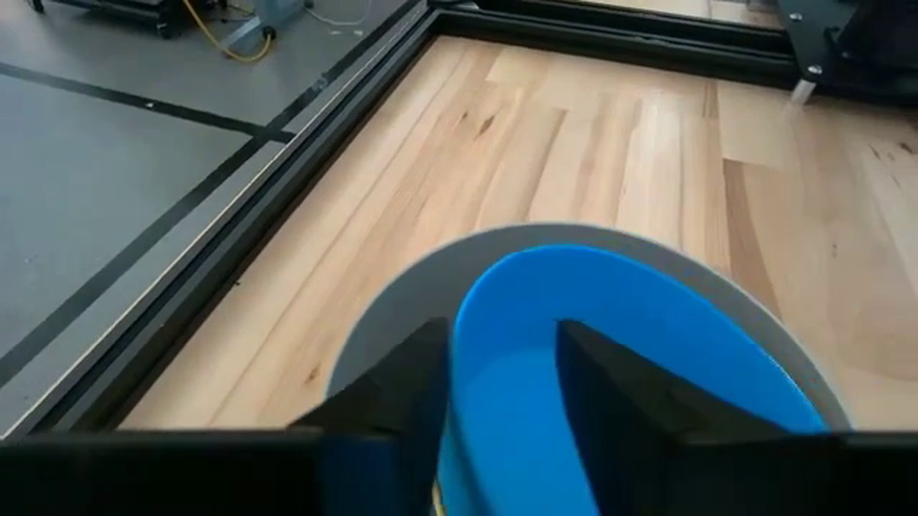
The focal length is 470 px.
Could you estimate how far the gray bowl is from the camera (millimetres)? 175
